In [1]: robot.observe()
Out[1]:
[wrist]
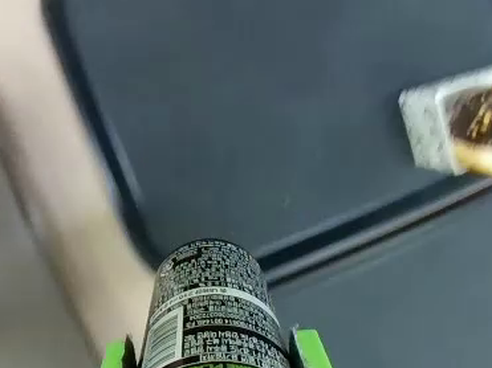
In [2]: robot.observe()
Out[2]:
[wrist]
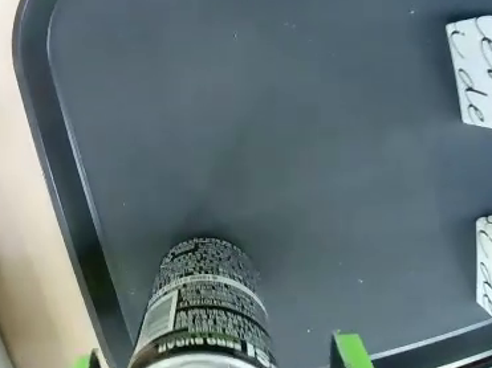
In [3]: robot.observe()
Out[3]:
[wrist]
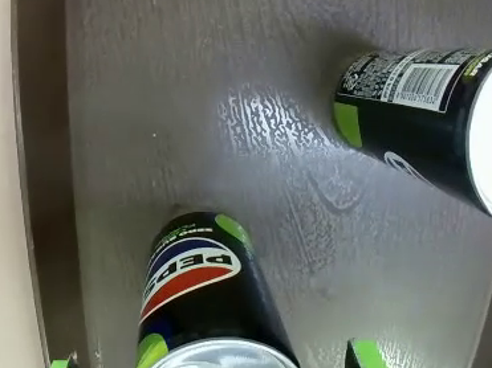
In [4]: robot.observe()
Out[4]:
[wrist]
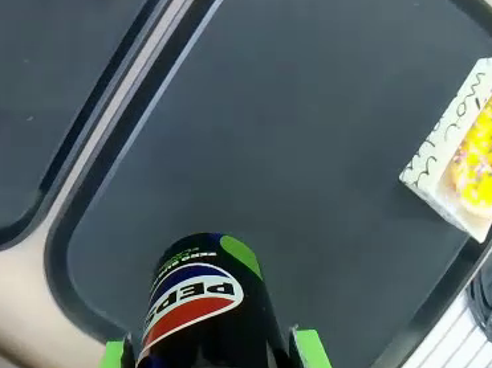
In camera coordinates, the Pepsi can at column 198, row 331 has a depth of 130 millimetres.
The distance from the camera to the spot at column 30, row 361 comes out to 327 millimetres.
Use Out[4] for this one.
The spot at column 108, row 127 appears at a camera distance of 298 millimetres.
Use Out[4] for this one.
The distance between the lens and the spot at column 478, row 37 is 300 millimetres.
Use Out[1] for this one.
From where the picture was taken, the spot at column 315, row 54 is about 317 millimetres away.
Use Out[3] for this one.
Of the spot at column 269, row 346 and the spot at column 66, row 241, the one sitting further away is the spot at column 66, row 241.
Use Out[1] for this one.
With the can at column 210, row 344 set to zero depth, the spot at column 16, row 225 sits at 180 millimetres.
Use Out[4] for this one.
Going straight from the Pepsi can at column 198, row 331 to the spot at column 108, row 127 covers 200 millimetres.
